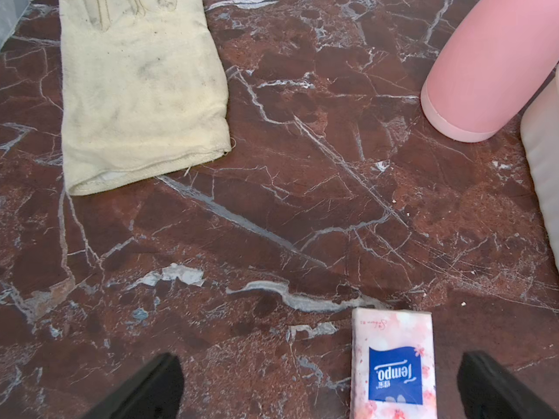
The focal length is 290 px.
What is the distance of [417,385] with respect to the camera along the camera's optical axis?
0.171 meters

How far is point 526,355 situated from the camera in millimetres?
197

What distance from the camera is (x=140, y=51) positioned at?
29.7cm

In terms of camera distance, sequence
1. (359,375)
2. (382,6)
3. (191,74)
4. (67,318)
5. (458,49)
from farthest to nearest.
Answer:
1. (382,6)
2. (191,74)
3. (67,318)
4. (458,49)
5. (359,375)

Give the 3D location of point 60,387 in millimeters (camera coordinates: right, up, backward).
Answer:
(-141, -109, -218)

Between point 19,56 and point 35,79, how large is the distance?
3.4 cm

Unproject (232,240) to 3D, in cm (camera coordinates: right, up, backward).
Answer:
(-3.5, -2.3, -24.1)

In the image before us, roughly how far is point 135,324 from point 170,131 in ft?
0.476

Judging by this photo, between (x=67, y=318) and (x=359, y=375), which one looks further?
(x=67, y=318)

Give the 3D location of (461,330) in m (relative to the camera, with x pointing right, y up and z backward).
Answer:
(0.138, -0.086, -0.206)

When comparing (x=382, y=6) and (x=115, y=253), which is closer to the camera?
(x=115, y=253)

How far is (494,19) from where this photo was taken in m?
0.174

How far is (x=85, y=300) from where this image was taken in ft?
0.769

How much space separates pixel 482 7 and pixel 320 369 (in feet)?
0.868

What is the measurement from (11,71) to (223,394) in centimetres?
33.2

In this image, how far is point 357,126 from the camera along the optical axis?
266 millimetres

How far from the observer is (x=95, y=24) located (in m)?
0.308

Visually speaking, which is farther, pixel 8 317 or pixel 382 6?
pixel 382 6

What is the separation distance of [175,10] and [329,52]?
0.530ft

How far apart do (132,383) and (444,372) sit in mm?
205

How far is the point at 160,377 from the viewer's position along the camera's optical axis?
0.301ft

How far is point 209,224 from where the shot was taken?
24.6 cm

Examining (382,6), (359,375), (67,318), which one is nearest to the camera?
(359,375)
